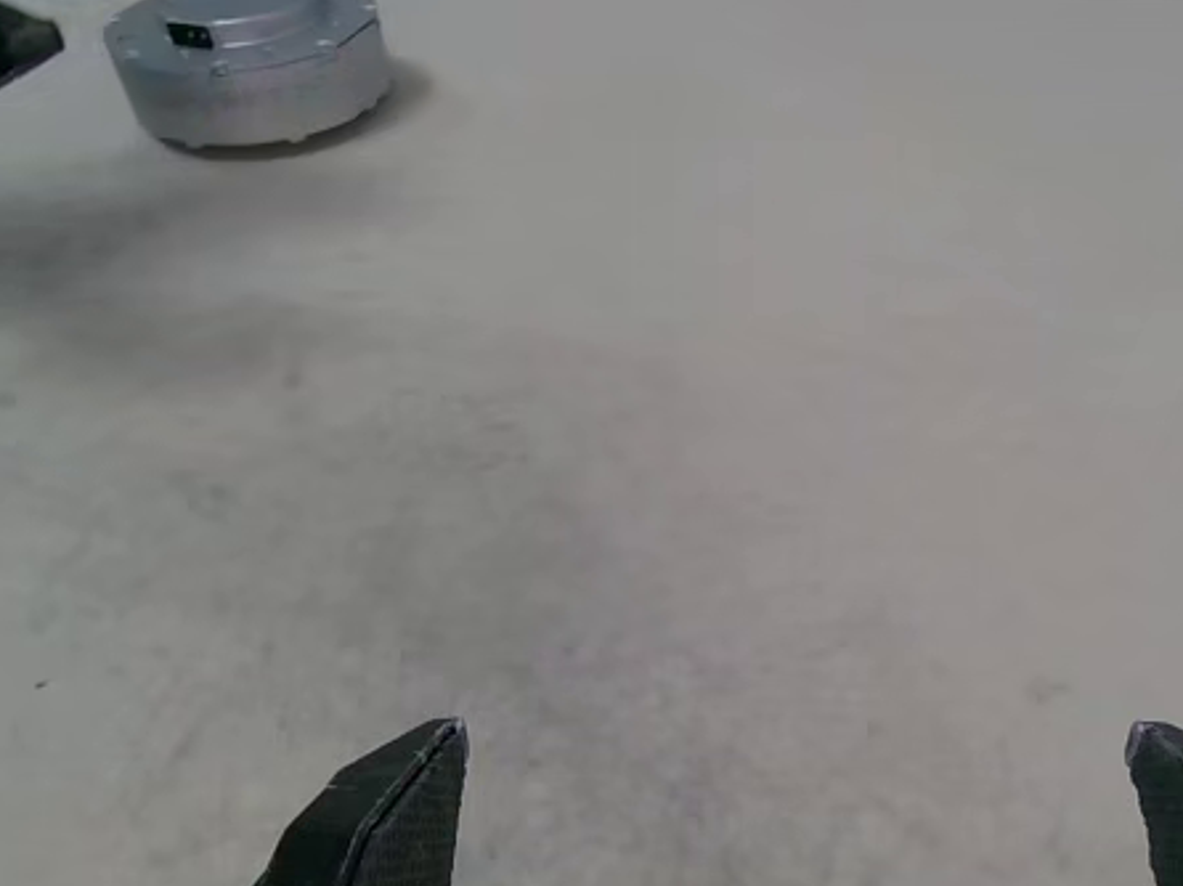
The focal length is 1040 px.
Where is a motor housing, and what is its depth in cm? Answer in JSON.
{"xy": [250, 59], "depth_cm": 33.1}
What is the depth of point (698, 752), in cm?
18.1
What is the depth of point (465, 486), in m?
0.23
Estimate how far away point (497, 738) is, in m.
0.18
